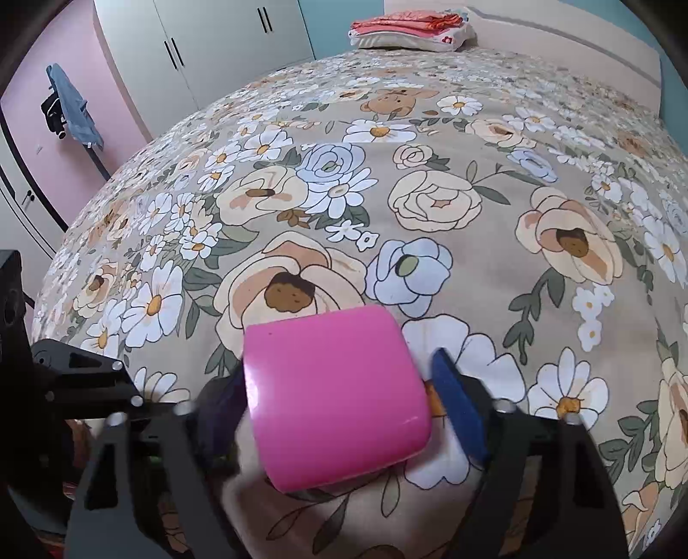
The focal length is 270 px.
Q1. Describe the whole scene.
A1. A black gripper holds a glossy pink object with rounded edges above a bed covered in floral fabric. Folded bedding sits near the headboard, and pale cabinets stand along the back. A blue garment hangs near a pink wall on the left.

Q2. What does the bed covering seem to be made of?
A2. Printed fabric

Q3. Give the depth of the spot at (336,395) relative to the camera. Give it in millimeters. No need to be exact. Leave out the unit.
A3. 71

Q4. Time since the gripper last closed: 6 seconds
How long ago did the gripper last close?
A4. The gripper last closed 6 seconds ago.

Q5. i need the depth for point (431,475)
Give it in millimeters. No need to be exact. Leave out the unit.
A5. 82

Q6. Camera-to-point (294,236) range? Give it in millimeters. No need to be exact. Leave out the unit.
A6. 170

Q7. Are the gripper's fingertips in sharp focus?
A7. No, they look blurry

